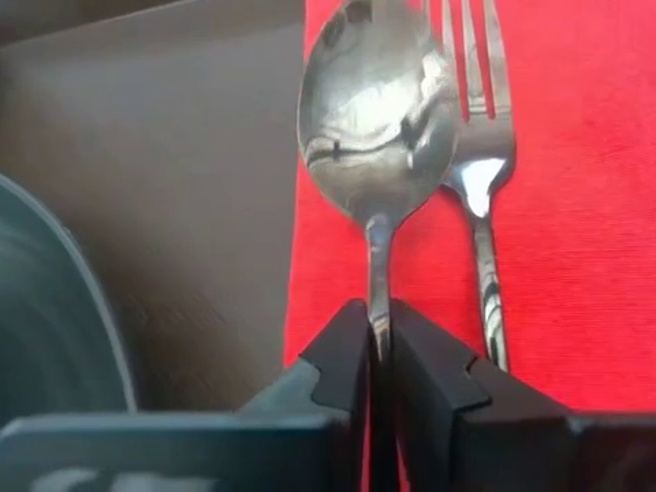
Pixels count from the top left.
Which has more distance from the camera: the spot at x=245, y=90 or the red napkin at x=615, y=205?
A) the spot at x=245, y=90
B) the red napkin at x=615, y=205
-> A
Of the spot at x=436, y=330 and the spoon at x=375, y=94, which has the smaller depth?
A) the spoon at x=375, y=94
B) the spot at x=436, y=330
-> B
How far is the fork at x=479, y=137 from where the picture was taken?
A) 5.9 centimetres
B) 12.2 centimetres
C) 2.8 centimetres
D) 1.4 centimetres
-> B
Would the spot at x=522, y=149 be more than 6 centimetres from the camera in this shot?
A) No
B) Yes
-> B
